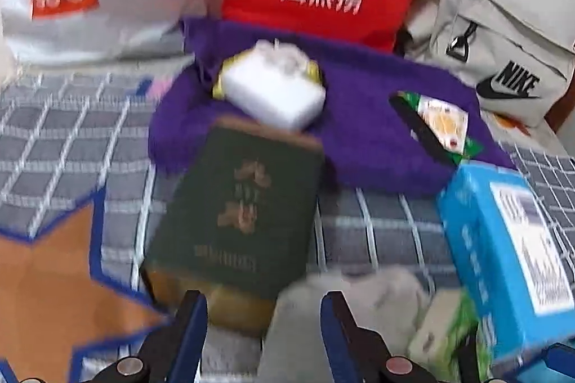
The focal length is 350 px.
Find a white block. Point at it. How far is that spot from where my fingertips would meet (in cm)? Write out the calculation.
Where the fingertips would meet: pixel (263, 303), depth ≈ 13.1 cm
White block: pixel (275, 93), depth ≈ 27.2 cm
Forward = object depth − fingertip depth = 27.2 − 13.1 = 14.1 cm
Right of the fingertips ≈ 1.0 cm
Down from the fingertips ≈ -13.3 cm
Total distance = √(forward² + right² + down²) = √(14.1² + 1.0² + (-13.3)²) = 19.4 cm
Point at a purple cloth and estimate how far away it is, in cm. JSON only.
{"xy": [382, 138], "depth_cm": 32.9}
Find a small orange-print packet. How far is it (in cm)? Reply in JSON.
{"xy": [438, 118], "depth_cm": 34.5}
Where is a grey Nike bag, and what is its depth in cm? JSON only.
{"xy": [495, 64], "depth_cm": 37.3}
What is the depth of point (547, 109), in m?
0.423
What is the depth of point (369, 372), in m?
0.074
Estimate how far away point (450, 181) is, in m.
0.270
